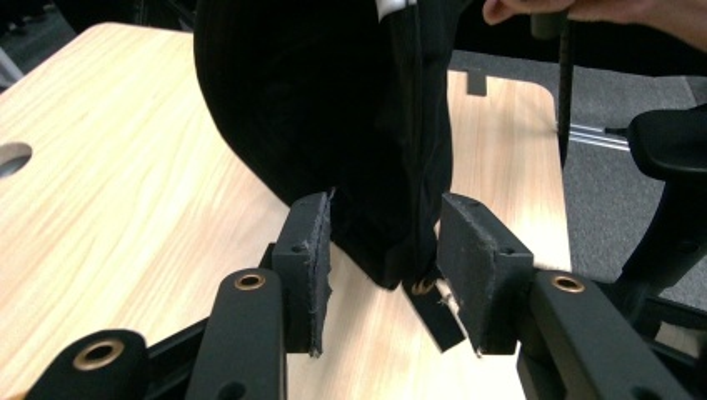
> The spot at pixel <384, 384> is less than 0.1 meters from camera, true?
no
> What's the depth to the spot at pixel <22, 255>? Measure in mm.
286 millimeters
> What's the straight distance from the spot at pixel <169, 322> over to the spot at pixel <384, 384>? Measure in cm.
15.5 centimeters
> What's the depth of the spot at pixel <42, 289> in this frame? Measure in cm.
26.9 centimeters
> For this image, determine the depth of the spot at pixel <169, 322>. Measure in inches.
10.0 inches
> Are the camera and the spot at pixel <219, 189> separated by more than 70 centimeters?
no
